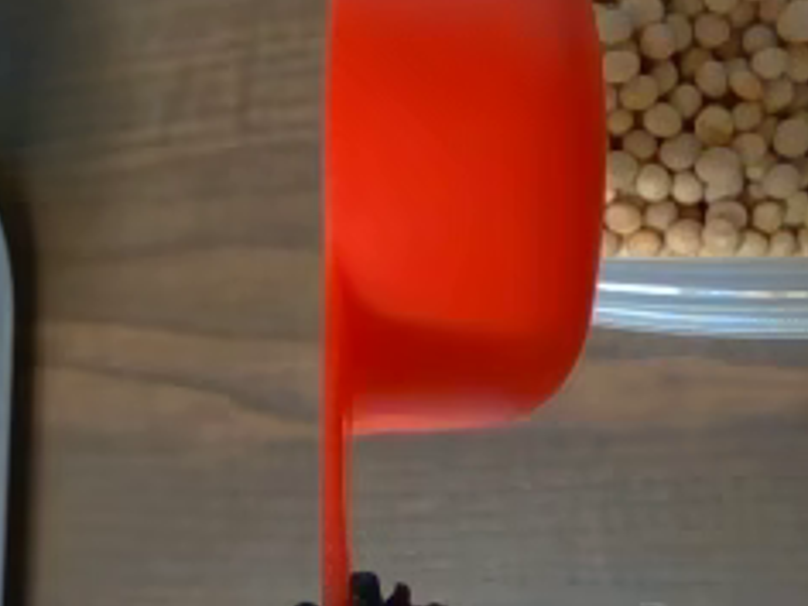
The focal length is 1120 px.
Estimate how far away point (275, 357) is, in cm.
29.6
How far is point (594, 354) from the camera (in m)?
0.262
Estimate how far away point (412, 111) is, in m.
0.101
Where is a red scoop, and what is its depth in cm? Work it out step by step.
Pixel: (463, 97)
Opposite edges: (327, 310), (588, 313)
Span in the image = √((588 - 327)² + (313 - 310)²) = 261 px
Actual span ≈ 2.5 cm
Distance = focal length × actual span / span in the image = 1120 × 2.5 / 261 = 10.7 cm
